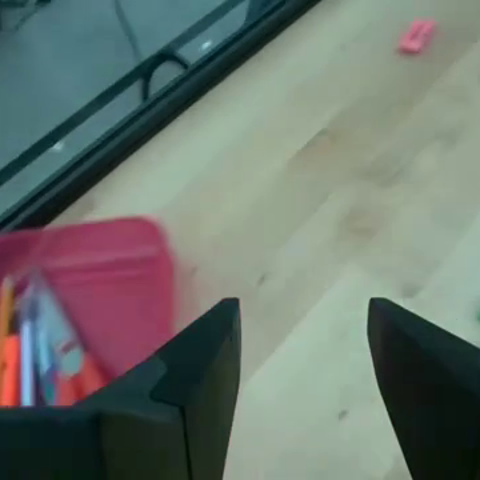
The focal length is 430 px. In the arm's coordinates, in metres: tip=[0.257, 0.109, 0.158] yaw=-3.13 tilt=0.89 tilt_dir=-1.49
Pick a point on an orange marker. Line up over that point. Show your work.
Orange marker: pixel (10, 379)
Going straight down, the gripper lands at: (308, 422)
Offset right in the image ≈ -0.186 m
Offset up in the image ≈ 0.025 m
Image right, in the arm's axes = (cos(yaw), sin(yaw)) = (cos(-3.13), sin(-3.13)) = (-1.000, -0.012)
Image up, in the arm's axes = (-sin(yaw), cos(yaw)) = (0.012, -1.000)
Move = offset right * image right + offset up * image up = -0.186 * (-1.000, -0.012) + 0.025 * (0.012, -1.000) = (0.186, -0.023) m
Goal = tip + move = (0.257, 0.109) + (0.186, -0.023) = (0.443, 0.086) m
Distance to move = sqrt(0.186^2 + (-0.023)^2) = 0.187 m
Lined up to begin with (within 0.02 m)? 0.187 >= 0.02, so no
